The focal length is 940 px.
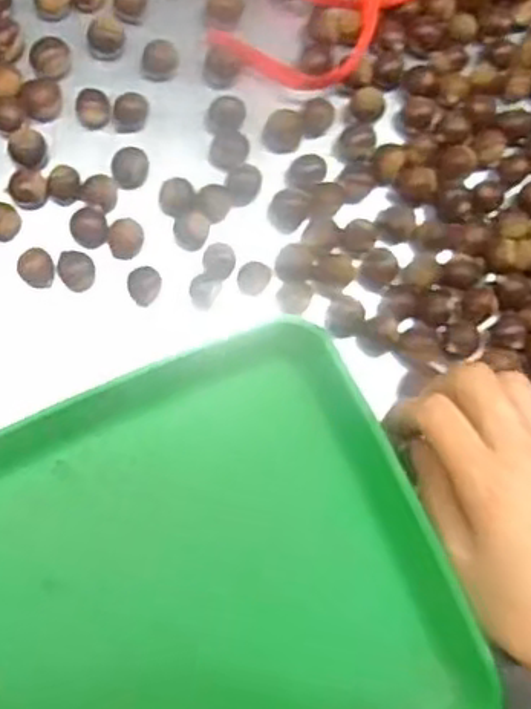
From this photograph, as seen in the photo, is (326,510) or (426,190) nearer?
(326,510)

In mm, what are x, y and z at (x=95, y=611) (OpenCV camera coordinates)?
(-80, 120, 442)

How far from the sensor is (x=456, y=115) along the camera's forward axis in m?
0.588

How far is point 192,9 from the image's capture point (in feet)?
1.959

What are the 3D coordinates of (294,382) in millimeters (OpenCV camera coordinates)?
(13, 13, 451)

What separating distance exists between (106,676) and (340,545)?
0.406 feet

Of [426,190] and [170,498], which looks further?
[426,190]

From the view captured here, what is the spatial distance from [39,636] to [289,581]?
0.392 ft

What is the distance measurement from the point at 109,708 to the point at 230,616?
0.069 metres

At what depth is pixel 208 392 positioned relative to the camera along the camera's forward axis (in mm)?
449

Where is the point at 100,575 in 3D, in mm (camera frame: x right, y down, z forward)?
(-78, 103, 444)

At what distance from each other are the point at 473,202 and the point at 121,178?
0.712ft

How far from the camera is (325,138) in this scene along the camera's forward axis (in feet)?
1.933

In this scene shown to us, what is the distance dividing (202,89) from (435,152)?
15.2cm

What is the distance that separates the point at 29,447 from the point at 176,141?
0.802 ft

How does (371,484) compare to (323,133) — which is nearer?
(371,484)

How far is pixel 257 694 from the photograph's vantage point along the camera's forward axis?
44.0 cm

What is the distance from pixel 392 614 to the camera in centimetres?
44.7

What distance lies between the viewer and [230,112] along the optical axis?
572 millimetres

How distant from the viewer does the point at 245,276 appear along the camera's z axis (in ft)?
1.878

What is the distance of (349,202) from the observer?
1.923 ft
